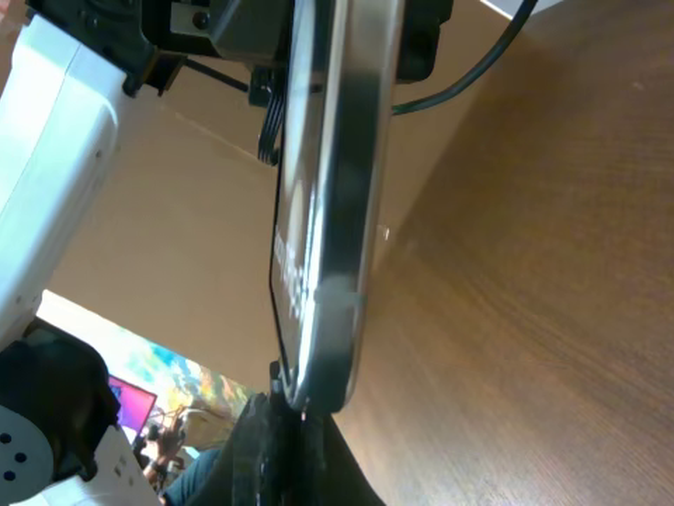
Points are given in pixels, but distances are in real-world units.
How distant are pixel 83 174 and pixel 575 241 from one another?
1.339 feet

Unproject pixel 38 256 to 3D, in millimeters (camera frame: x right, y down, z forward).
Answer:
(-161, 2, 232)

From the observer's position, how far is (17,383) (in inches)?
9.53

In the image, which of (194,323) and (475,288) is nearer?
(475,288)

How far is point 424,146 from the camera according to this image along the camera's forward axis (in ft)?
2.792

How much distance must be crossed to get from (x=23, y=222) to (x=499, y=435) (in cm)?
39.0

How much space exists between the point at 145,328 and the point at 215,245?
0.213 metres

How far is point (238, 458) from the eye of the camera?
65mm

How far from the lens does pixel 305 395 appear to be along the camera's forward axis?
5.8cm

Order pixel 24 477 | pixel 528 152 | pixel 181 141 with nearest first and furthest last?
pixel 24 477
pixel 528 152
pixel 181 141

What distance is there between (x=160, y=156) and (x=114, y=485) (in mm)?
615

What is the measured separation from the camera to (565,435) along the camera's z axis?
0.347 metres

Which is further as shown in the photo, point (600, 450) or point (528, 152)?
point (528, 152)

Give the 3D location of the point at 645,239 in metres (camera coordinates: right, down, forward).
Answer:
(0.235, -0.010, 0.370)

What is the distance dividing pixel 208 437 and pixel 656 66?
97.51 inches

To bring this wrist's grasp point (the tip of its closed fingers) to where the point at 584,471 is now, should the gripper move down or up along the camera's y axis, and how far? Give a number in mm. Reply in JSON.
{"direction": "down", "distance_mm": 113}

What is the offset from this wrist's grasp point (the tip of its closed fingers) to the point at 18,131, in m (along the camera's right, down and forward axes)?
(-0.149, -0.095, 0.116)

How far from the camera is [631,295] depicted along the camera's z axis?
0.355 metres

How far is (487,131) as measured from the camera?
2.344ft

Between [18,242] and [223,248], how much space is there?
60.9 centimetres

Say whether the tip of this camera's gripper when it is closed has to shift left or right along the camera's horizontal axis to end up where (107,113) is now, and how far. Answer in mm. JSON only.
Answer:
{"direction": "left", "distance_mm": 105}

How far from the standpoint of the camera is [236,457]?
0.215 feet

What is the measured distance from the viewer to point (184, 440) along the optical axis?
2.302 m

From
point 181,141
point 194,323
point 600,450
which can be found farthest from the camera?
point 194,323

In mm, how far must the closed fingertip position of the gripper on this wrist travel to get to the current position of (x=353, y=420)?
599

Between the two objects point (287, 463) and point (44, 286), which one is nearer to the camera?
point (287, 463)

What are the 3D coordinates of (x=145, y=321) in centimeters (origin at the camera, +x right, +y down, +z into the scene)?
(-36.6, 13.0, 84.0)
